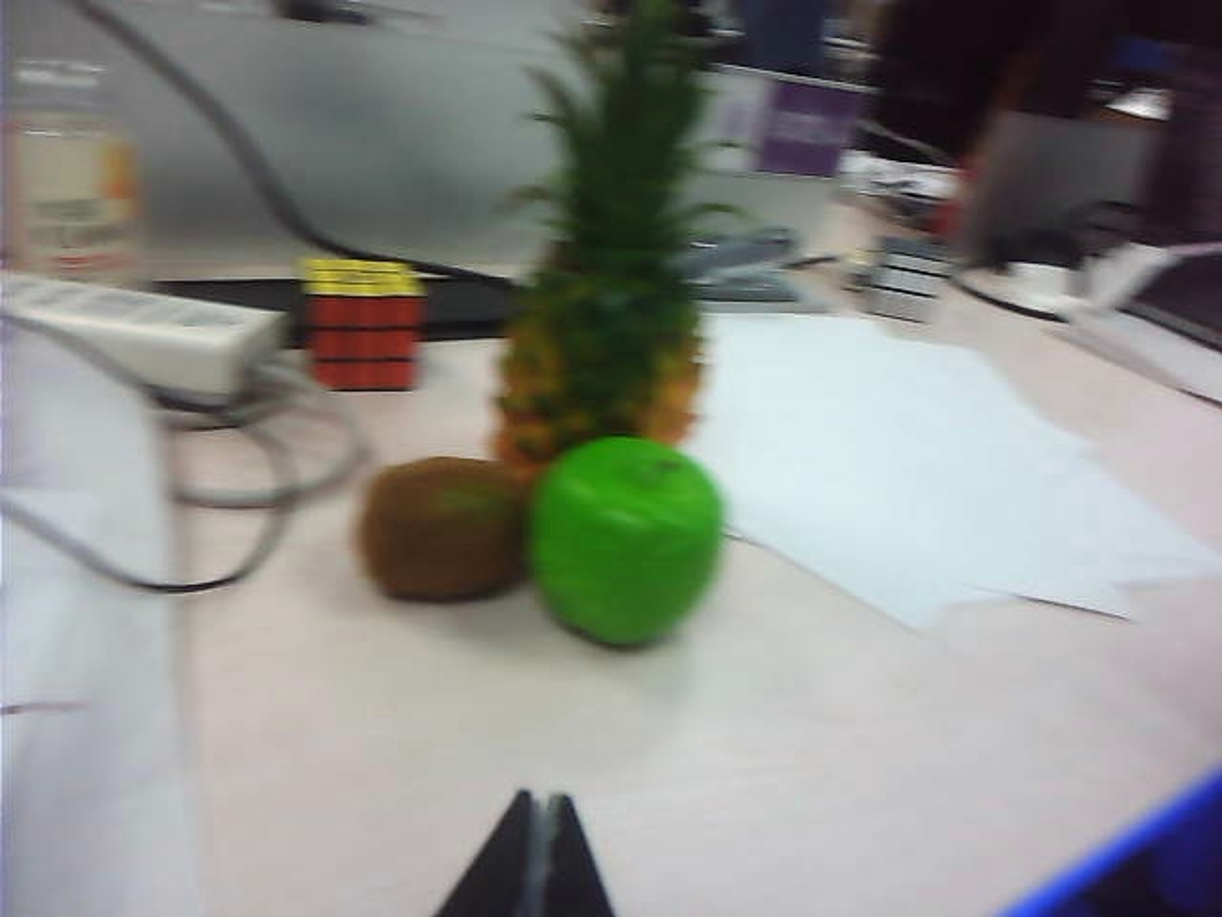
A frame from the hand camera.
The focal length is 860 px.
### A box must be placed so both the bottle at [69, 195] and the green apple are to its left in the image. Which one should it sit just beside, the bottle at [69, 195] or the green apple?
The green apple

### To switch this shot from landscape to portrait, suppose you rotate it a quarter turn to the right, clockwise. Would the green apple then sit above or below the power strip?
Below

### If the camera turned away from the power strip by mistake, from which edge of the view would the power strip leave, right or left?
Left

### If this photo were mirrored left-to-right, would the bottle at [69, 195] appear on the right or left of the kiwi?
Right

